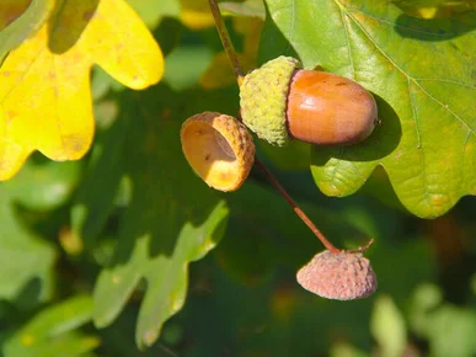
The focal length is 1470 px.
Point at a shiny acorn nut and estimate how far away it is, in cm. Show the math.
Location: (305, 105)
Edges: (240, 92), (376, 118)
Apparent span = sqrt((376 - 240)**2 + (118 - 92)**2) = 138 px
Actual span ~ 2.9 cm
Depth = focal length * actual span / apparent span = 1470 * 2.9 / 138 = 30.9 cm
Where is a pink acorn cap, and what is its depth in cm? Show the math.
Location: (338, 276)
Edges: (297, 273), (375, 280)
Apparent span = sqrt((375 - 297)**2 + (280 - 273)**2) = 78 px
Actual span ~ 1.7 cm
Depth = focal length * actual span / apparent span = 1470 * 1.7 / 78 = 32.0 cm
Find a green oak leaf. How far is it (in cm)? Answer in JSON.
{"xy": [380, 57], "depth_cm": 32.0}
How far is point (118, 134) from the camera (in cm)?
39.9
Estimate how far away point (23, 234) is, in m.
0.440
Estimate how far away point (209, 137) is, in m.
0.312
